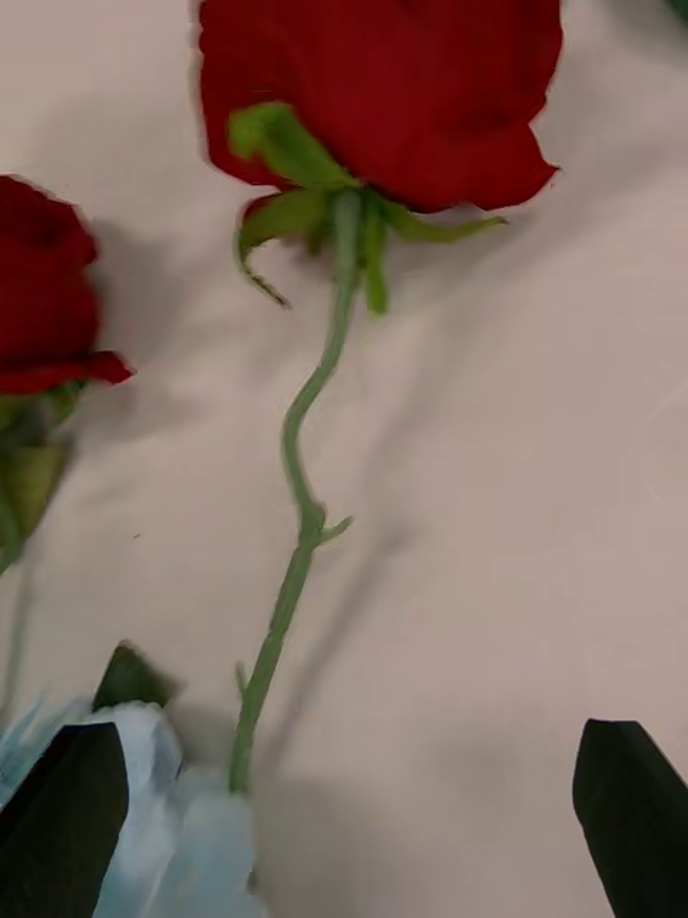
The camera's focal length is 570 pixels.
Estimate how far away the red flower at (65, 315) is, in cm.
18.4
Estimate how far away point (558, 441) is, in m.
0.15
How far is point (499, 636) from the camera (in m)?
0.16
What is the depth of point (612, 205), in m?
0.15
